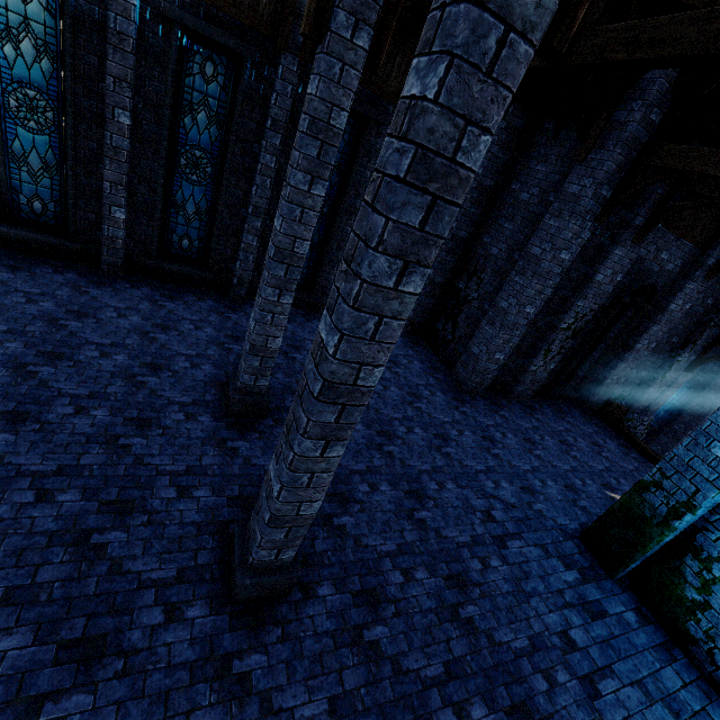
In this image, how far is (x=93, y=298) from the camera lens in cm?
787

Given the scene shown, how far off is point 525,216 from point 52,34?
10868 mm

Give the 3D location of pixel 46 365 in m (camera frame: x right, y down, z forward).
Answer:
(-5.14, 0.08, 5.91)

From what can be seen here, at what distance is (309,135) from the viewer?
14.5 ft

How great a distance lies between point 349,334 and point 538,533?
6538mm

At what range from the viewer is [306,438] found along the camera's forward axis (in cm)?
300

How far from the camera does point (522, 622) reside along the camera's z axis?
17.0ft

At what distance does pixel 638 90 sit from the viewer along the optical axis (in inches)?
285

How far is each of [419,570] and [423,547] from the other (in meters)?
0.42

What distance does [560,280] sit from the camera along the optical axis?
952cm

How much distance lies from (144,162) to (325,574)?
9.06m

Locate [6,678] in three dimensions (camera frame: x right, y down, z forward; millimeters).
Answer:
(-2979, 2685, 3031)

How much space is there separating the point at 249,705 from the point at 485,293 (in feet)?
33.2

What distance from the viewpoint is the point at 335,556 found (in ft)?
16.4

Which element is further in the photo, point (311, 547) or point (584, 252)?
point (584, 252)

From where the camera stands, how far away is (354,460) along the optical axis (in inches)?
262

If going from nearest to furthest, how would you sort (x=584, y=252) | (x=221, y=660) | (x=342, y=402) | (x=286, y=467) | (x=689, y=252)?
(x=342, y=402), (x=286, y=467), (x=221, y=660), (x=584, y=252), (x=689, y=252)

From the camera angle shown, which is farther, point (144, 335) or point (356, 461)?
point (144, 335)

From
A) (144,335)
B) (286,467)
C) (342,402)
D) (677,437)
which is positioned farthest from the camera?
(677,437)

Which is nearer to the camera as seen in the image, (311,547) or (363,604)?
(363,604)

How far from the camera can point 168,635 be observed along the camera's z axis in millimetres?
3646

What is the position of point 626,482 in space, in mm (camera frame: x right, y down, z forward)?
(7194, 3301, 9734)

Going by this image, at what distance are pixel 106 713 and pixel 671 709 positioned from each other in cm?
695
